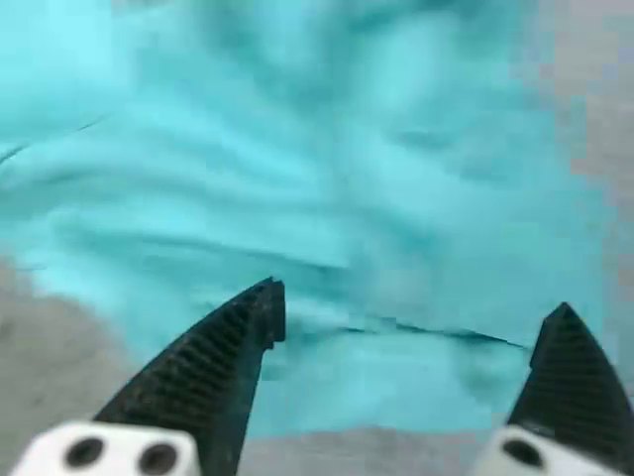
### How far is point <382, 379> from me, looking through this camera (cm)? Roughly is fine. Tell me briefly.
Point <382, 379> appears at a camera distance of 21 cm.

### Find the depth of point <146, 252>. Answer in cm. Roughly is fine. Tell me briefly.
The camera is separated from point <146, 252> by 20 cm.

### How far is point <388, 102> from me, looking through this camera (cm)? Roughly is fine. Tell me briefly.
From the lens, point <388, 102> is about 18 cm away.

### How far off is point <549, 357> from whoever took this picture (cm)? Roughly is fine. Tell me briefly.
The estimated depth of point <549, 357> from the camera is 10 cm.

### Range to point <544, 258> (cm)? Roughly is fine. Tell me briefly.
The distance from the camera to point <544, 258> is 20 cm.

